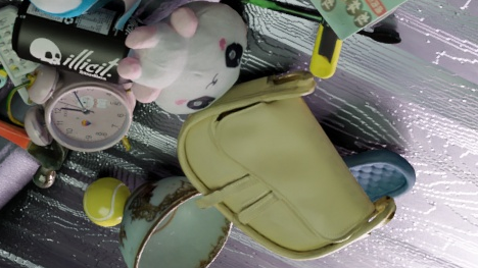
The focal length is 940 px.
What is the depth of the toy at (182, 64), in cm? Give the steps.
Opposite edges: (120, 61), (242, 60)
Actual span ~ 13.0 cm
Apparent span = sqrt((242 - 120)**2 + (61 - 60)**2) = 122 px
Depth = focal length * actual span / apparent span = 940 * 13.0 / 122 = 100.2 cm
